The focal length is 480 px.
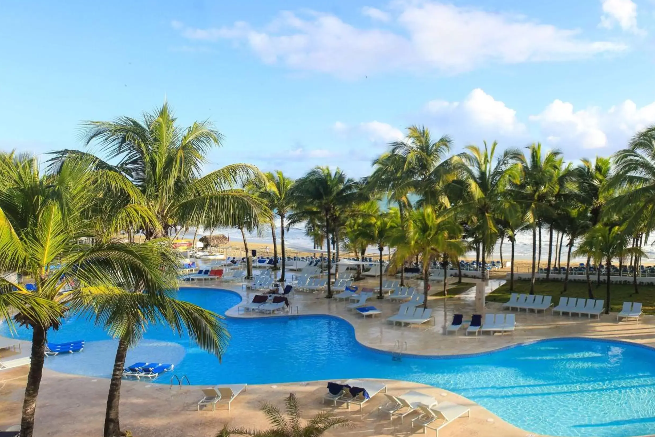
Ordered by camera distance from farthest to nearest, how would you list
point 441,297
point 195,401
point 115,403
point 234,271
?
point 234,271, point 441,297, point 195,401, point 115,403

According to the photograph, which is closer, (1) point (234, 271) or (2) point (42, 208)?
(2) point (42, 208)

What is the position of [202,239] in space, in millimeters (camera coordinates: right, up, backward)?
(-13672, -2233, -53489)

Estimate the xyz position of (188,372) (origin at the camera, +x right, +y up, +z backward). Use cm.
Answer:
(-406, -448, -1437)

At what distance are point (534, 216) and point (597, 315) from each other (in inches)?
224

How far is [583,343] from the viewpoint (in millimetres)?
15372

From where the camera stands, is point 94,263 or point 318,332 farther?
point 318,332

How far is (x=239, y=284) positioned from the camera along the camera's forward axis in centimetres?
2911

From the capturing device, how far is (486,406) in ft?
35.9

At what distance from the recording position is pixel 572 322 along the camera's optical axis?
17.5 metres

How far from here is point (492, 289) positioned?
24283 mm

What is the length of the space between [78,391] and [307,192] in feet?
45.9

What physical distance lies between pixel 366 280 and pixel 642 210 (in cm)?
1593

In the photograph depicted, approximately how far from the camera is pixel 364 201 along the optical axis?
25.7m

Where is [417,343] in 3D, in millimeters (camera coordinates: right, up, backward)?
(2902, -3991, -15377)

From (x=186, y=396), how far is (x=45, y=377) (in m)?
4.55

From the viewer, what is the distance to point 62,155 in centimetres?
888

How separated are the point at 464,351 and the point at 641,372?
4.68m

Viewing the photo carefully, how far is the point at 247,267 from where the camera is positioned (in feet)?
103

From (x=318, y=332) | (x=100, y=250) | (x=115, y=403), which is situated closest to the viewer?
(x=100, y=250)

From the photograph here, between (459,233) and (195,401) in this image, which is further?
(459,233)

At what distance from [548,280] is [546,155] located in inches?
305

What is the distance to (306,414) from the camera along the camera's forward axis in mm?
10202
